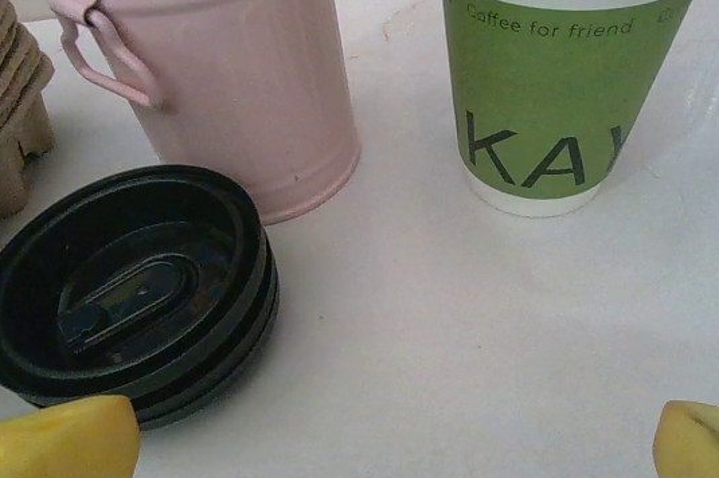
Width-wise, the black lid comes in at nine centimetres.
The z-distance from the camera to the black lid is eighteen centimetres.
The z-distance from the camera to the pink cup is sixteen centimetres.
